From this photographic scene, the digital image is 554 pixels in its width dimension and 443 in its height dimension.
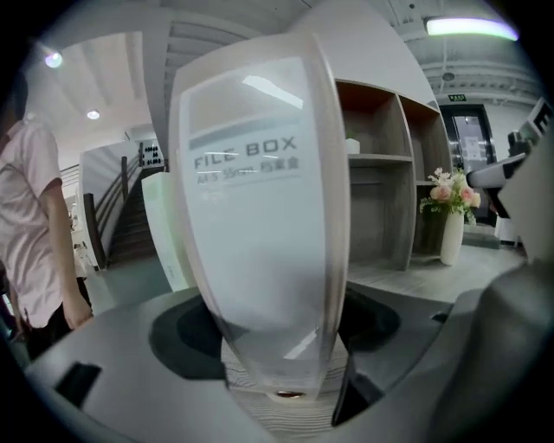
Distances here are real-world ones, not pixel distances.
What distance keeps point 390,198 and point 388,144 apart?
0.180 meters

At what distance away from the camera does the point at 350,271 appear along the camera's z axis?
1.249 ft

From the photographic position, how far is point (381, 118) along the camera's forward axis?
30.5 cm

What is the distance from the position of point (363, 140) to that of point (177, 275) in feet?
2.044

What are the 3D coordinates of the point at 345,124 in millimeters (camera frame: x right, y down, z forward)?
(223, -325, 354)

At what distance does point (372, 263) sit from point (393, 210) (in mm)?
196

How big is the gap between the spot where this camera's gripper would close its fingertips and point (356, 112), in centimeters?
55.2

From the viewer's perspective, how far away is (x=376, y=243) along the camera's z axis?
42.2 centimetres

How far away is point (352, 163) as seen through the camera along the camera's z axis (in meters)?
0.297

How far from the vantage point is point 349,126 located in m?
0.355

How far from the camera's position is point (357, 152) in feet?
0.950

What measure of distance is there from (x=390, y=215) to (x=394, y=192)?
7.9cm

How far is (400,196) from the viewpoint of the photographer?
31.5 cm

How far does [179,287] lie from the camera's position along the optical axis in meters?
0.186

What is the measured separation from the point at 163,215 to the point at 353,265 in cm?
53.3

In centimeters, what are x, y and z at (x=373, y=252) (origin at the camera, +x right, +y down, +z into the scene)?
(35.8, 12.3, 42.9)

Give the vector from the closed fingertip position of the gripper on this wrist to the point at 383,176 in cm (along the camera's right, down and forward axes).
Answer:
(34.5, -20.4, 25.5)

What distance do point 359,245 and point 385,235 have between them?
108 millimetres

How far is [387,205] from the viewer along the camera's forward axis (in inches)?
15.02

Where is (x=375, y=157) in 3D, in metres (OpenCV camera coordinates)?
(0.227, -0.150, 0.252)
